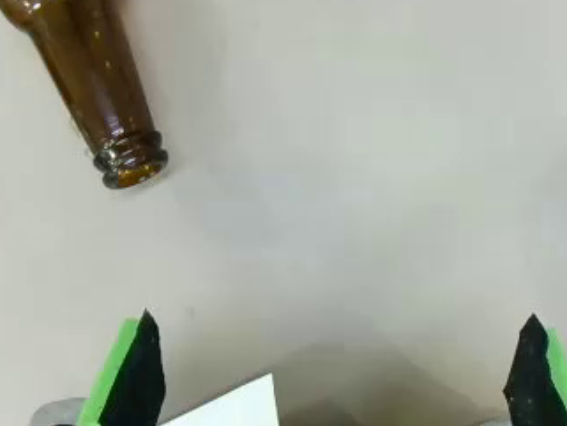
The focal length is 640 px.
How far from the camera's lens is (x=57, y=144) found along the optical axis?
0.861 feet

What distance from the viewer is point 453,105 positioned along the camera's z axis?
0.237m

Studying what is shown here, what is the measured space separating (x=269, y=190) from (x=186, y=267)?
0.148 ft

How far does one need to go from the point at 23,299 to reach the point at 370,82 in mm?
172

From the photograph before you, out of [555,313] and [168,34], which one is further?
[168,34]

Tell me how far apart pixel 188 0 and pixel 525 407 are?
0.672ft

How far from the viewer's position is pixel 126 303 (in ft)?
0.835

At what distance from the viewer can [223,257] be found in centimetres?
24.9

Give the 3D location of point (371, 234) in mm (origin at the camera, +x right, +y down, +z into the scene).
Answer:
(33, 8, 240)

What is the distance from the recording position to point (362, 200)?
24.1 cm

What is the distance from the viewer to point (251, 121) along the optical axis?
249 mm

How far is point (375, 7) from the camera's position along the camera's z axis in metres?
0.243

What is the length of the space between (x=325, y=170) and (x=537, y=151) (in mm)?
82

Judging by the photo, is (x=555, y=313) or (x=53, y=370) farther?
(x=53, y=370)

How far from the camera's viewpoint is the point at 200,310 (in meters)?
0.249

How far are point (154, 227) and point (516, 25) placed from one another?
166mm

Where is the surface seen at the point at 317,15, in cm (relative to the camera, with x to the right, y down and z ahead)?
(1.3, -7.9, 24.7)

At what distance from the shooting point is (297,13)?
248 millimetres

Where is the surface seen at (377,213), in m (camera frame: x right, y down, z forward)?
(0.035, 0.000, 0.240)

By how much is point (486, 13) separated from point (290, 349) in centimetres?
15.2
